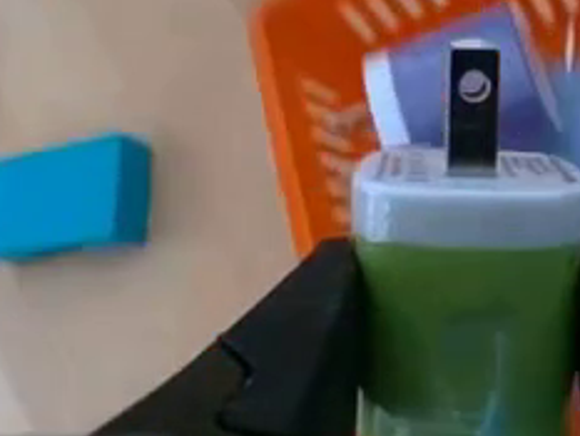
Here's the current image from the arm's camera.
1. Pixel (406, 305) or pixel (163, 222): which one is farther away from the camera?
pixel (163, 222)
2. what is distance of the green plug at (471, 305) to the camera
Give it in meters.
0.091 meters
3. Pixel (402, 315) or pixel (270, 103): which one is farther away from the camera?
pixel (270, 103)
4. What is the distance between the camera and pixel (21, 287)? Give it in meters.
0.299 meters
5. Let me know the depth of pixel (469, 332). Give it in meters.
0.092 meters
6. Checking: how far is pixel (180, 41) from my camera right now? Give it in meters.
0.287 meters
